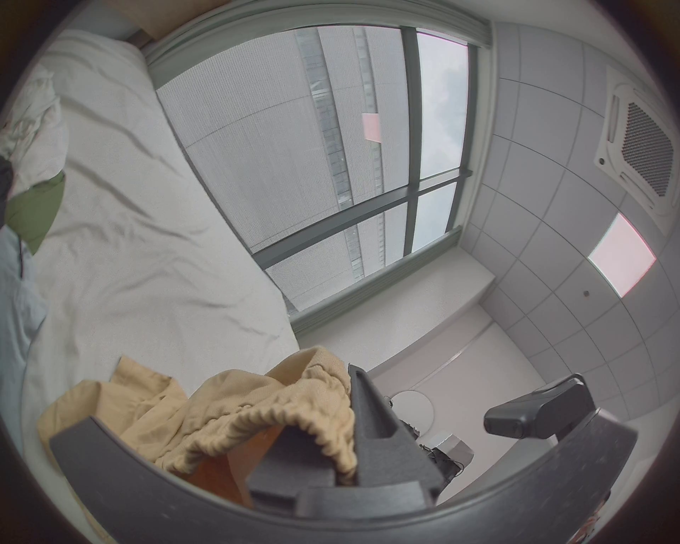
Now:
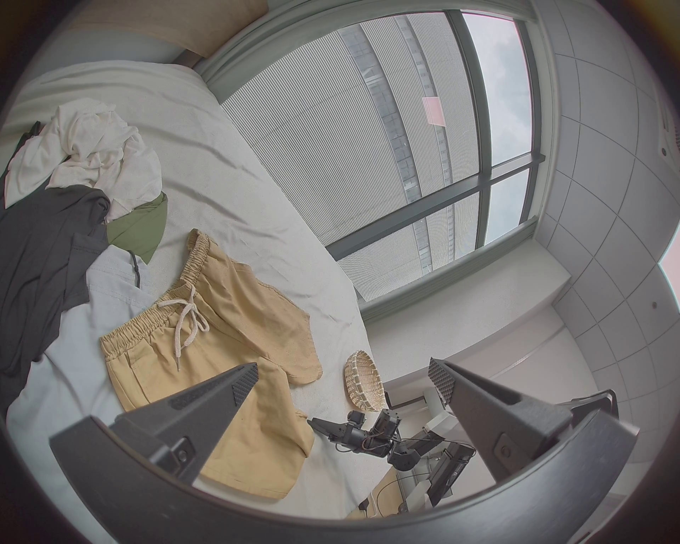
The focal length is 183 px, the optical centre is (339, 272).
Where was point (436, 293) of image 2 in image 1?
[368, 300]
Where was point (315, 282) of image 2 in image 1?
[235, 291]
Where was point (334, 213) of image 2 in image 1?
[261, 218]
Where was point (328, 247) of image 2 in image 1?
[255, 254]
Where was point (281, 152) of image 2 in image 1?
[209, 149]
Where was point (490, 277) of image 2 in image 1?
[419, 282]
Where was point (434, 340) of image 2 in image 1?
[370, 346]
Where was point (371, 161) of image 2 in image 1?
[303, 166]
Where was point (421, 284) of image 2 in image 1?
[353, 292]
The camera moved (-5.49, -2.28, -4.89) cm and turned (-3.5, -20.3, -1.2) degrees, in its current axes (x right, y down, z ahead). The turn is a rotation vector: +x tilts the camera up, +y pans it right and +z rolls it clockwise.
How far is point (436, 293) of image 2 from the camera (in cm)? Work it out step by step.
Same point in image 1: (368, 300)
Lens distortion: too large to triangulate
Depth ~ 211.1 cm
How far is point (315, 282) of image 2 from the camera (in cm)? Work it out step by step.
Same point in image 1: (235, 291)
Lens distortion: too large to triangulate
Depth ~ 87.7 cm
